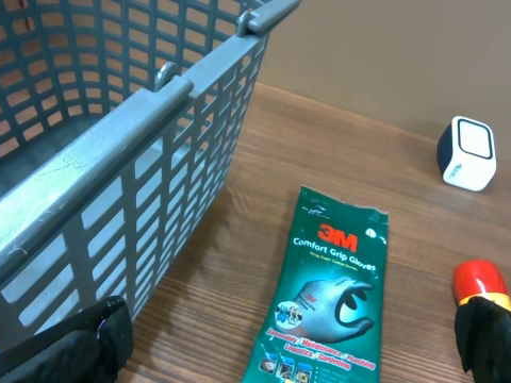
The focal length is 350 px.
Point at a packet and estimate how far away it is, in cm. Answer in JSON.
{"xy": [317, 340], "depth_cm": 35.6}
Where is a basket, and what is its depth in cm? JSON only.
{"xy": [104, 83], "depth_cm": 46.3}
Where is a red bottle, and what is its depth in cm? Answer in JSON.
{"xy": [476, 280], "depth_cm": 43.6}
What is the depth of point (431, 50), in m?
0.647
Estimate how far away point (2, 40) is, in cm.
35.7
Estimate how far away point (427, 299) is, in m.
0.453
